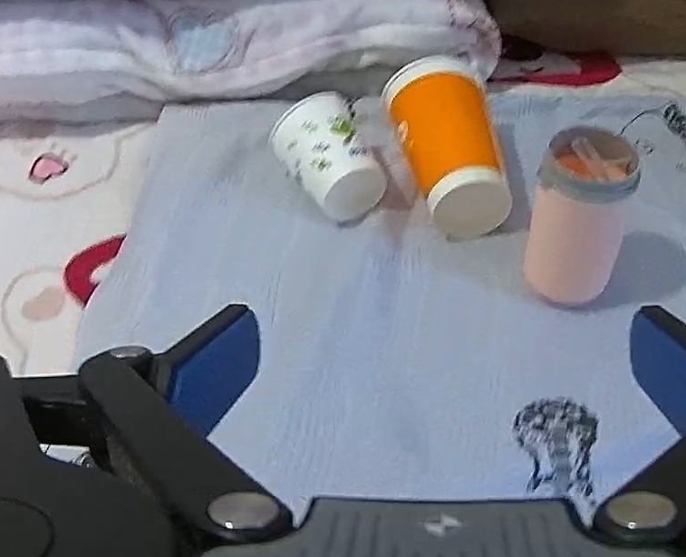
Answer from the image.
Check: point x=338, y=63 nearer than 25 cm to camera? nope
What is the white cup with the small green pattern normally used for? Holding drinks
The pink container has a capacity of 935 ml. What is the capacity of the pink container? The pink container has a capacity of 935 ml.
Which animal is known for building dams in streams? The beaver
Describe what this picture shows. A black gripper with blue pads reaches toward two paper cups lying on their sides and an upright pink container on a pale blue cloth.
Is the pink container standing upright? Yes, the pink container is standing upright.
